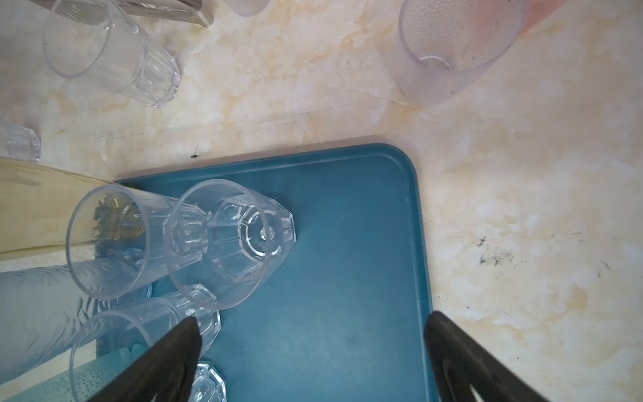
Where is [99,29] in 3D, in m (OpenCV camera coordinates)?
(-0.229, -0.164, 0.228)

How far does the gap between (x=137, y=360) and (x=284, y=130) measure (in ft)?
0.746

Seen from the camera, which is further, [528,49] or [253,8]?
[253,8]

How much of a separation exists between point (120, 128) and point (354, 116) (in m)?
0.312

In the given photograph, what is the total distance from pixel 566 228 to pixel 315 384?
10.41 inches

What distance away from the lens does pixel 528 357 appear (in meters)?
0.207

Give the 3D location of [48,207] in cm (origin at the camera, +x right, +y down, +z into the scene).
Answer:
(-23.5, 0.5, 19.2)

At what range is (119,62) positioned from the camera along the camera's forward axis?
0.217m

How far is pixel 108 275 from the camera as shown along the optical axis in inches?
7.95

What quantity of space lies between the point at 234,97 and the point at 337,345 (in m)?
0.279

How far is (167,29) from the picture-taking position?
297mm

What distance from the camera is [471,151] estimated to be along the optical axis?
8.76 inches

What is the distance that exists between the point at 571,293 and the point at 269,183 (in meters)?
0.286

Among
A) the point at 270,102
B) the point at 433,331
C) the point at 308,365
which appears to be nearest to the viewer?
the point at 433,331

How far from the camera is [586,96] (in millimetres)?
207

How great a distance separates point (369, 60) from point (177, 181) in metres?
0.256

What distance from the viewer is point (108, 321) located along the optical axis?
0.194 m

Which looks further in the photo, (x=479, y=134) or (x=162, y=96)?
(x=162, y=96)

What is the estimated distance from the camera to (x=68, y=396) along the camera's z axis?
0.201 m

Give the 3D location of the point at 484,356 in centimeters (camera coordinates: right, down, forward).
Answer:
(4.4, 3.9, 6.6)

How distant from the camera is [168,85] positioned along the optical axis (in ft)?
0.909

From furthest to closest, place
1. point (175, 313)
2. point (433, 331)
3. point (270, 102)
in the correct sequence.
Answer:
point (270, 102)
point (175, 313)
point (433, 331)
